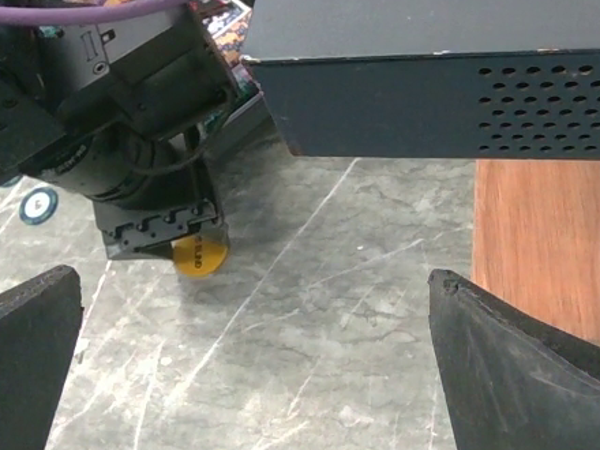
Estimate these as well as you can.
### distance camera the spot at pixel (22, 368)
It's 4.4 in away.

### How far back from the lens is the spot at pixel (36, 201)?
Roughly 21.9 in from the viewpoint.

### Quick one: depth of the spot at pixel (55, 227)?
21.2 in or so.

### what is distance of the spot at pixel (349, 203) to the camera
Looks like 18.7 in.

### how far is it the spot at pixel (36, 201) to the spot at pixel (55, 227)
That's roughly 1.6 in.

